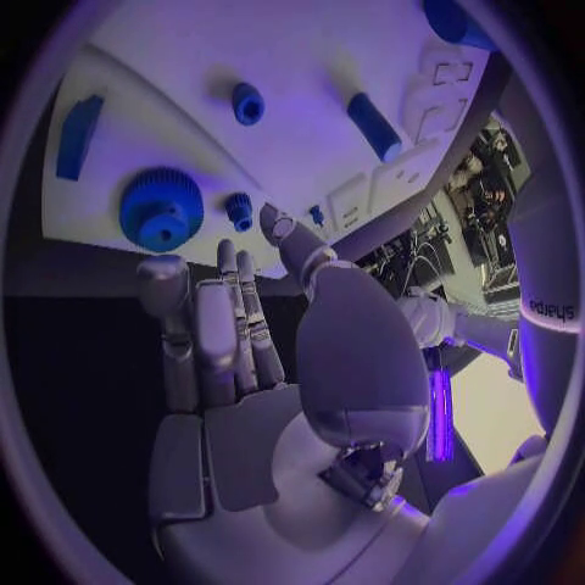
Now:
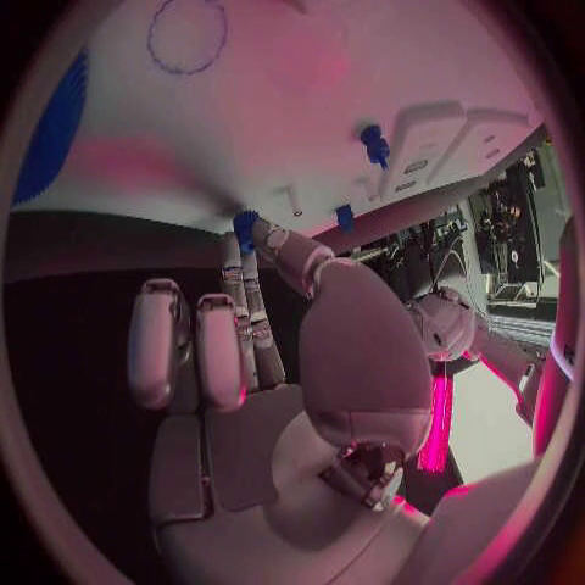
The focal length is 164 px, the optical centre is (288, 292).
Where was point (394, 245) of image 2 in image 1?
[381, 261]
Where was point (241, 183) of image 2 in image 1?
[252, 245]
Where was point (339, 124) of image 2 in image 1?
[295, 211]
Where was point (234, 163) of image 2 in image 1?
[249, 237]
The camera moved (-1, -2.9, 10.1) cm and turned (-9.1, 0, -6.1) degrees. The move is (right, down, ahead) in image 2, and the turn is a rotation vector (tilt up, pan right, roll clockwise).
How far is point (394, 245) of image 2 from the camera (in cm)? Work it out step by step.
In image 1: (381, 261)
Lens distortion: too large to triangulate
Depth by eye ~ 119.5 cm
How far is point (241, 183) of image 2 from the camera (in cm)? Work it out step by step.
In image 1: (252, 245)
Lens distortion: too large to triangulate
Depth by eye ~ 9.6 cm
